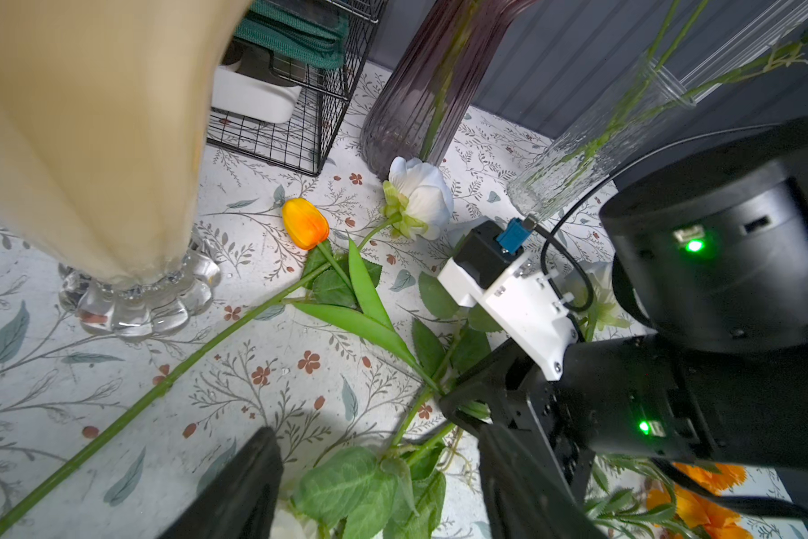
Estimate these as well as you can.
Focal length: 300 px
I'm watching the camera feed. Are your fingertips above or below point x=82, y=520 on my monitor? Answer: above
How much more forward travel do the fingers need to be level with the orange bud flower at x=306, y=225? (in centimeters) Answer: 17.9 centimeters
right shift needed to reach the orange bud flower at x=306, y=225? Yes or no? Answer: no
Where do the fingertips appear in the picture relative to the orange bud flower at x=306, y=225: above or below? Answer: below
